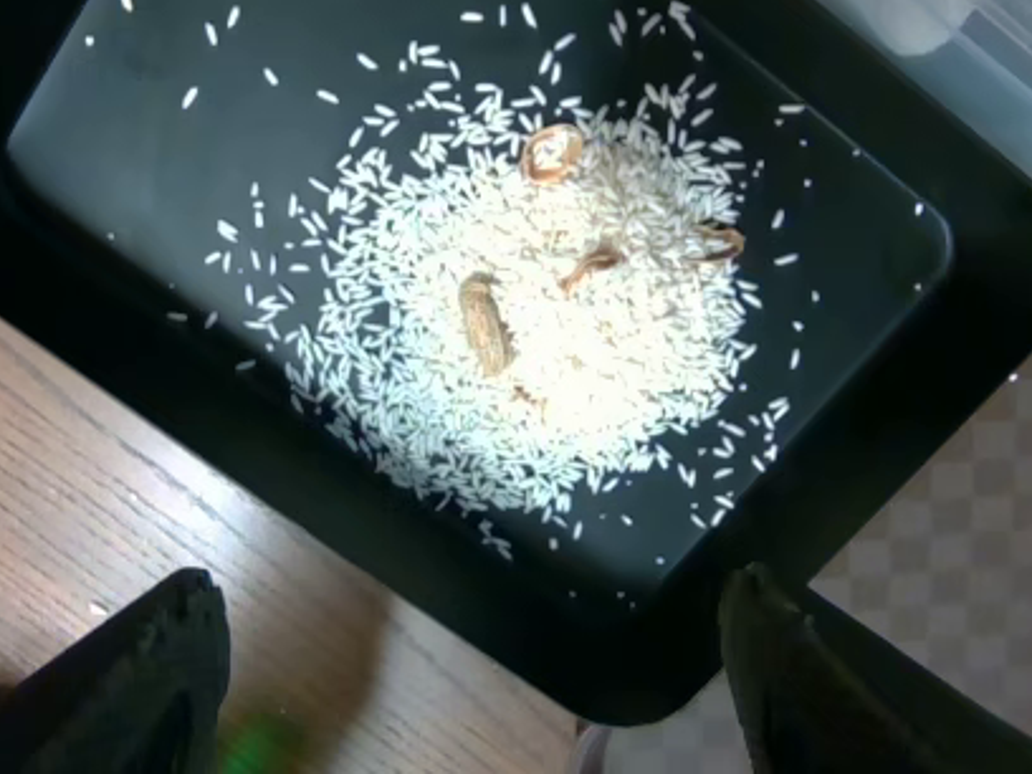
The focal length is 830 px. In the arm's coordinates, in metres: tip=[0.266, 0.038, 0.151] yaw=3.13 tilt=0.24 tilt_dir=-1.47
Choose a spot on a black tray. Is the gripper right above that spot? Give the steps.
Black tray: pixel (51, 183)
Spot straight below the gripper: (478, 325)
Gap right in the image ≈ -0.130 m
Gap up in the image ≈ 0.039 m
Image right, in the arm's axes = (cos(yaw), sin(yaw)) = (cos(3.13), sin(3.13)) = (-1.000, 0.012)
Image up, in the arm's axes = (-sin(yaw), cos(yaw)) = (-0.012, -1.000)
Move = gap right × image right + gap up × image up = -0.130 × (-1.000, 0.012) + 0.039 × (-0.012, -1.000) = (0.130, -0.041) m
New position = tip + move = (0.266, 0.038) + (0.130, -0.041) = (0.396, -0.003) m
Length of the move = √(0.130² + (-0.041)²) = 0.136 m
Lined up (within 0.02 m)? 0.136 ≥ 0.02, so no
